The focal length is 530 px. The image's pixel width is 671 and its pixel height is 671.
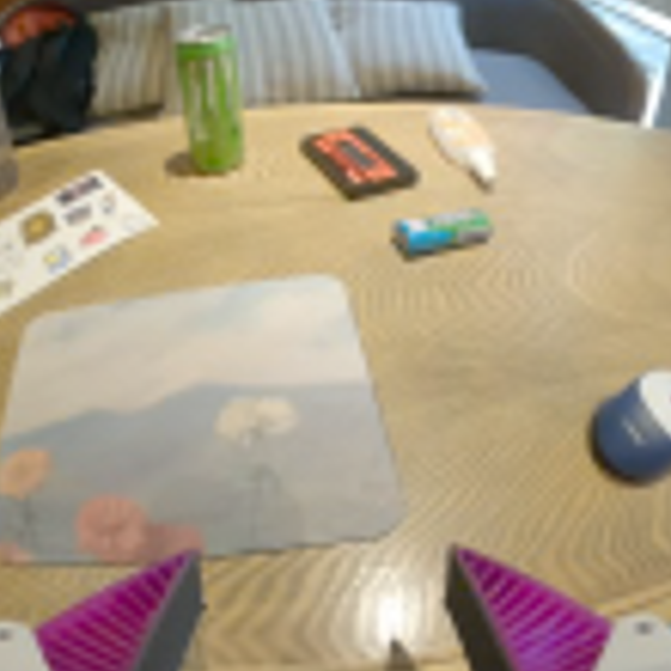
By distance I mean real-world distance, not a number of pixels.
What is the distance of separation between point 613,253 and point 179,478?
1.390 ft

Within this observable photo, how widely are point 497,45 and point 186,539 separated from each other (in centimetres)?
158.3

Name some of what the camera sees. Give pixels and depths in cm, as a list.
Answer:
- printed paper (39, 247): 45.8 cm
- wooden table (423, 375): 35.9 cm
- dark red booklet (362, 161): 51.7 cm
- grey mouse mat (198, 417): 33.2 cm
- green can (210, 94): 46.4 cm
- grey computer mouse (649, 423): 28.9 cm

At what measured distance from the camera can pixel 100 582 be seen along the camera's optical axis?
0.841ft

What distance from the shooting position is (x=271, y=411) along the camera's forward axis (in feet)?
1.10

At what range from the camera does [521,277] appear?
16.83 inches

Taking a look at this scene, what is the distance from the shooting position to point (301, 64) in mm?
1144

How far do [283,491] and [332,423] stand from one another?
0.06m

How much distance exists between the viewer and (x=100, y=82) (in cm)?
117.8

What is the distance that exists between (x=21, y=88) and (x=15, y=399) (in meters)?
1.16

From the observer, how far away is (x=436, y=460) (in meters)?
0.31

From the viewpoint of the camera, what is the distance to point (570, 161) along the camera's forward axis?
22.67 inches

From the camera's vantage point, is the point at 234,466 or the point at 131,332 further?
the point at 131,332

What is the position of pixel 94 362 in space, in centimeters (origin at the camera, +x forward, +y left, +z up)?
(36.2, 17.6, -1.9)

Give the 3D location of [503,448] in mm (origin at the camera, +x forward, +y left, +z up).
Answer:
(320, -106, -70)

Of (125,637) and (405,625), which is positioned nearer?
(125,637)

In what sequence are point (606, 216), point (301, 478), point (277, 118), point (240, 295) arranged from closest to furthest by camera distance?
point (301, 478)
point (240, 295)
point (606, 216)
point (277, 118)

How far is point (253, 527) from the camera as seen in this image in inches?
11.15
